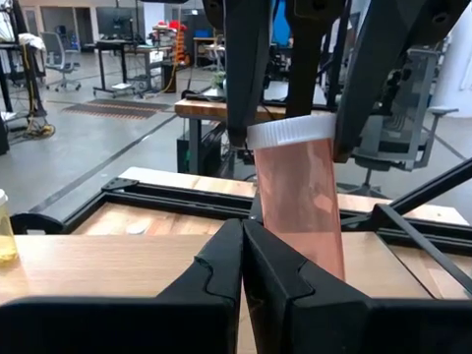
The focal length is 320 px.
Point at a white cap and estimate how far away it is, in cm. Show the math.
Location: (308, 128)
Edges: (248, 137), (335, 124)
Size in the image = sqrt((335 - 248)^2 + (137 - 124)^2) = 88 px
Real size: about 3.7 cm
Depth = focal length * real size / size in the image = 320 * 3.7 / 88 = 13.5 cm
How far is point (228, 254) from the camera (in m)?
0.076
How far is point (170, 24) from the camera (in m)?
5.194
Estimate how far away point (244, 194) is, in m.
0.702
